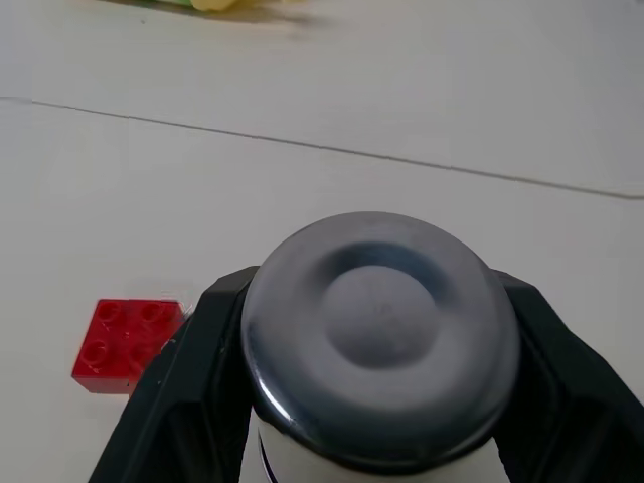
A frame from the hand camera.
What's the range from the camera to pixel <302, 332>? Around 6.3 centimeters.
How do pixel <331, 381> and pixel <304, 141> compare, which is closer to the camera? Pixel <331, 381>.
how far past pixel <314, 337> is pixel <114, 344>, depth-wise Around 7.1 centimeters.
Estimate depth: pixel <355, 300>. Around 6.7 centimeters.
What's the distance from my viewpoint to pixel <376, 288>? Around 6.8 centimeters.
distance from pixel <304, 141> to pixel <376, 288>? Around 19.5 centimeters.
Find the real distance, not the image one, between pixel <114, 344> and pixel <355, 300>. Around 10.4 centimeters.
